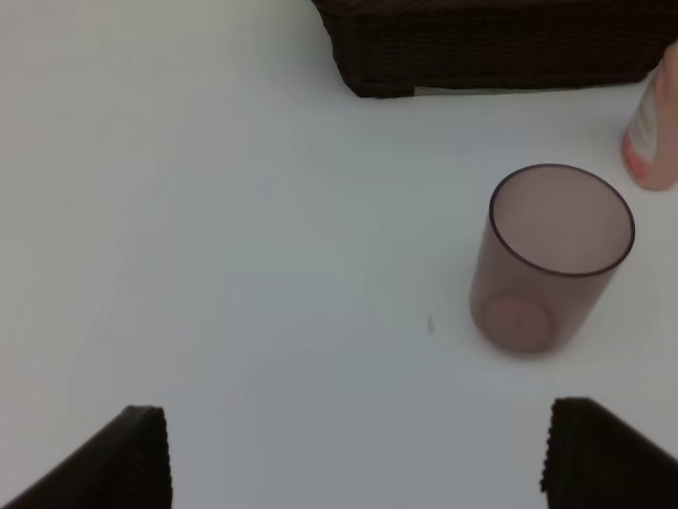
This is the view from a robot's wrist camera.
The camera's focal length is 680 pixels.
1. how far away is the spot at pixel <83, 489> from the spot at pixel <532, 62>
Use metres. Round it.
They're about 0.47m apart.
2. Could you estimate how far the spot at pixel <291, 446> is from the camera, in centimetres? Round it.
Maybe 37cm.
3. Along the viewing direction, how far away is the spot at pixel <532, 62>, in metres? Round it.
Around 0.50m.
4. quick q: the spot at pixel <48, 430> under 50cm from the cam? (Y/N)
Y
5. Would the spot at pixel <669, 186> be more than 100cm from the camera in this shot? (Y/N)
N
